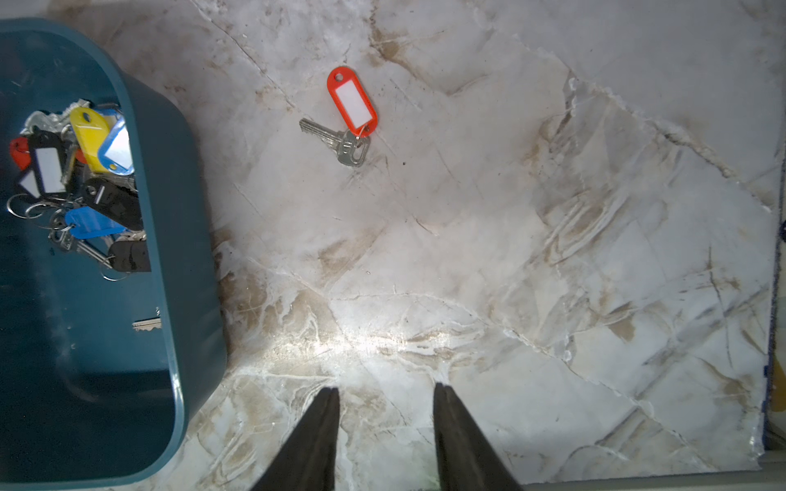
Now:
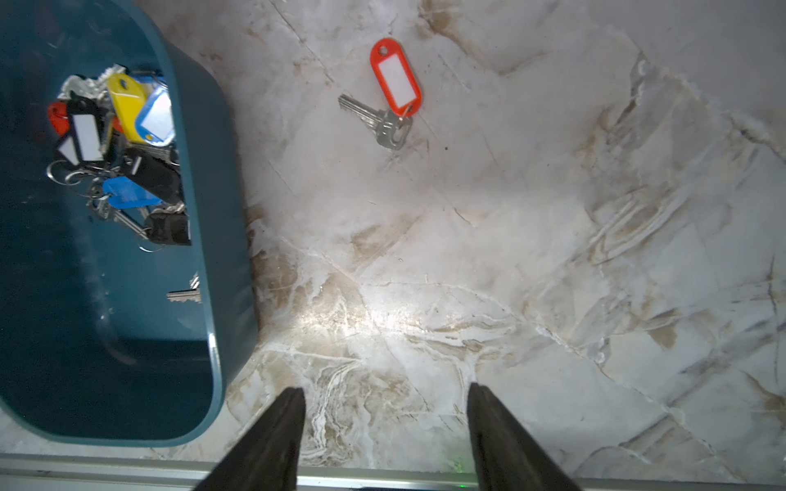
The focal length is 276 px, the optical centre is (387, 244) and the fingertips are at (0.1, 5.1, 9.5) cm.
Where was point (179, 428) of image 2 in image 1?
[140, 462]
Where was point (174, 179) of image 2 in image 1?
[137, 205]
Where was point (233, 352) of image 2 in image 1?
[198, 377]
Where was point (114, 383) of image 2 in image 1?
[72, 423]
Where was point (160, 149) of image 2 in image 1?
[125, 178]
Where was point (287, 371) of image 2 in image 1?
[260, 395]
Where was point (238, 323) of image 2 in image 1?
[204, 346]
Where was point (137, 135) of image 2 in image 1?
[101, 165]
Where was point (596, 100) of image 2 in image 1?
[535, 113]
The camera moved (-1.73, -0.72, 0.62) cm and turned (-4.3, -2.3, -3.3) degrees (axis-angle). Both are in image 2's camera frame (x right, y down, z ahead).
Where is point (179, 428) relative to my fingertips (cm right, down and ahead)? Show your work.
In image 1: (140, 462)
Lens distortion: small
Corrected for the turn = (140, 462) rotated by (4.3, 2.3, 3.3) degrees = (161, 411)
Shift in x = 161 - 179 = -18 px
Pixels from centre = 161 - 387 = -226 px
Depth = (focal length * move right - pixels from centre * move ahead) / shift = (276 * (-1.73) - (-226) * 0.62) / (-18) = (-477.48 - (-140.12)) / (-18) = -337.36 / (-18) = 18.7 cm
Right of the camera: about -14.1 cm
Down from the camera: about 11.6 cm
From the fingertips = (right, down, depth) - fingertips = (-14.1, 11.6, 18.7) - (0.1, 5.1, 9.5) = (-14.2, 6.5, 9.2) cm
Would closing now pinch that exact spot? no
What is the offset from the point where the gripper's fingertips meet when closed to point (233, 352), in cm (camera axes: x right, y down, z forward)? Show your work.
In image 1: (198, 377)
Lens distortion: small
Corrected for the turn = (198, 377) rotated by (4.3, 2.3, 3.3) degrees = (213, 339)
Shift in x = 213 - 233 = -20 px
Pixels from centre = 213 - 387 = -174 px
Depth = (focal length * move right - pixels from centre * move ahead) / shift = (276 * (-1.73) - (-174) * 0.62) / (-20) = (-477.48 - (-107.88)) / (-20) = -369.6 / (-20) = 18.5 cm
Right of the camera: about -10.4 cm
Down from the camera: about 6.7 cm
From the fingertips = (right, down, depth) - fingertips = (-10.4, 6.7, 18.5) - (0.1, 5.1, 9.5) = (-10.5, 1.6, 9.0) cm
Would closing now pinch that exact spot? no
